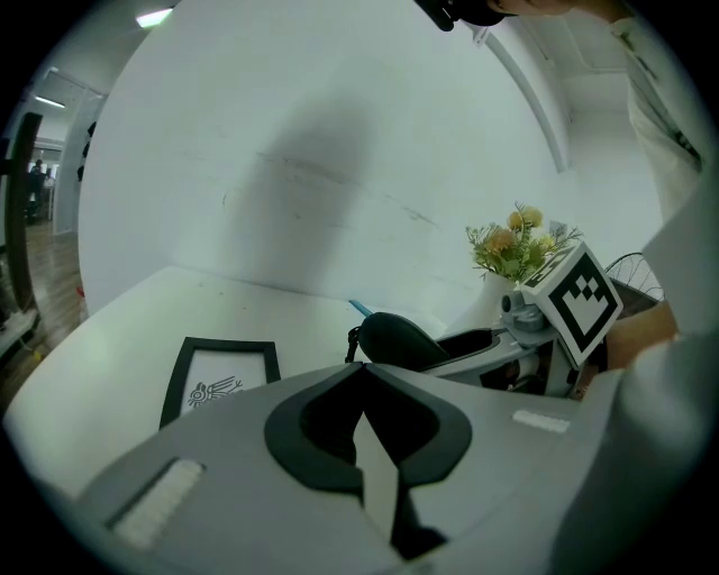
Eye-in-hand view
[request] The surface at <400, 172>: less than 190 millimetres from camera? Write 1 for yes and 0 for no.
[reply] 0
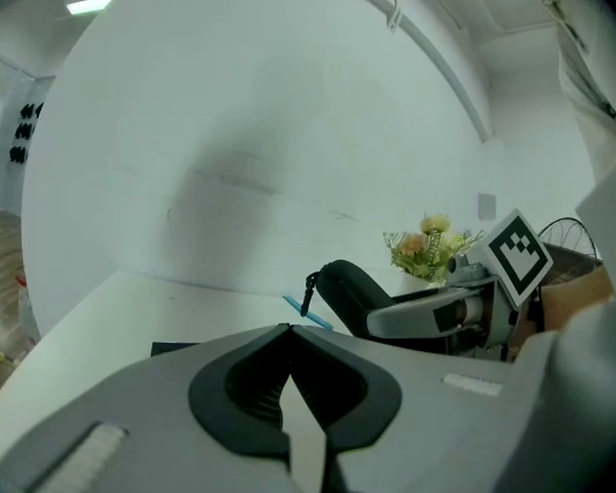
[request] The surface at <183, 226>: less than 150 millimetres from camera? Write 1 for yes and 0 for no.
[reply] 0
